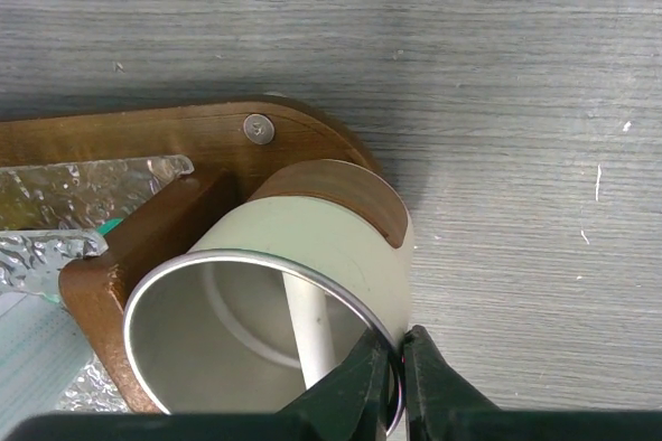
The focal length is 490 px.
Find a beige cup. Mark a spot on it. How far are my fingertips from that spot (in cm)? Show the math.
Where the fingertips would meet: at (394, 333), depth ~ 14.9 cm
Beige cup: at (253, 310), depth ~ 17.3 cm
Forward = object depth - fingertip depth = 17.3 - 14.9 = 2.4 cm
Right of the fingertips ~ -5.1 cm
Down from the fingertips ~ -0.5 cm
Distance = sqrt(forward**2 + right**2 + down**2) = sqrt(2.4**2 + (-5.1)**2 + (-0.5)**2) = 5.7 cm
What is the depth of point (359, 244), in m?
0.136
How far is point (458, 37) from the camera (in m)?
0.179
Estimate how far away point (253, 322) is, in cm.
17.4
